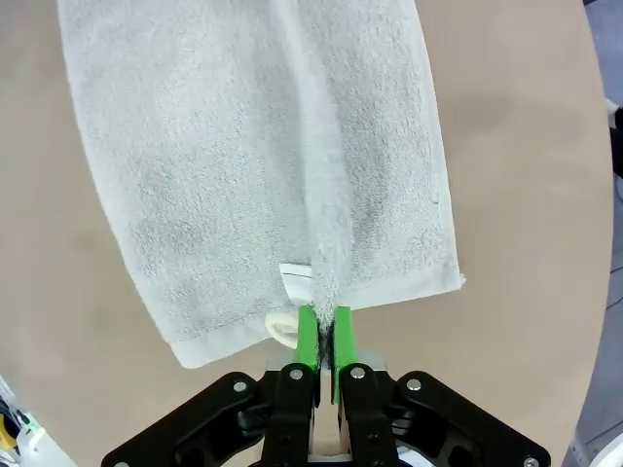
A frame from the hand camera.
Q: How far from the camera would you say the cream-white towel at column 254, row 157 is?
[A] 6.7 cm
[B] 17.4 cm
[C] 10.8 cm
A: [B] 17.4 cm
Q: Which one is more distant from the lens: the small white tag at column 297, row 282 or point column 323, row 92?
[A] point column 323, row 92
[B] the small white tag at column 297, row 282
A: [B] the small white tag at column 297, row 282
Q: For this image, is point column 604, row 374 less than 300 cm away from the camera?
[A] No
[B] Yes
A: [B] Yes
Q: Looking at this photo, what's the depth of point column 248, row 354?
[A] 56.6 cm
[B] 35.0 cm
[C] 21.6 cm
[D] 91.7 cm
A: [C] 21.6 cm
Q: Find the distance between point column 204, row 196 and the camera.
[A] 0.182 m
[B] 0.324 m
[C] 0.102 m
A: [A] 0.182 m
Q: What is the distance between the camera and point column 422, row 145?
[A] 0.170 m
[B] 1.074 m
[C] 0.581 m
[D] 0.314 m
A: [A] 0.170 m
